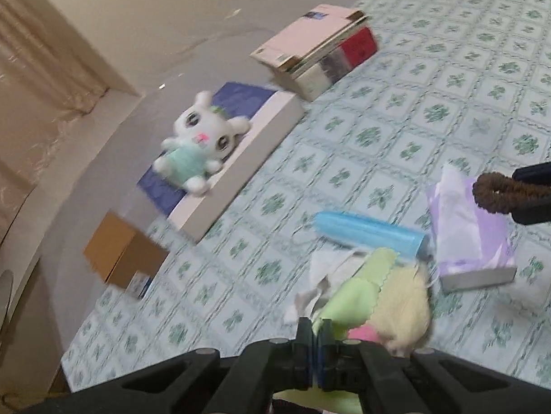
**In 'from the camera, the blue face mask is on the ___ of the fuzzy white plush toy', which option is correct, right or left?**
Right.

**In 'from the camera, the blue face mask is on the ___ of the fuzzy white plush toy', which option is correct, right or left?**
Right.

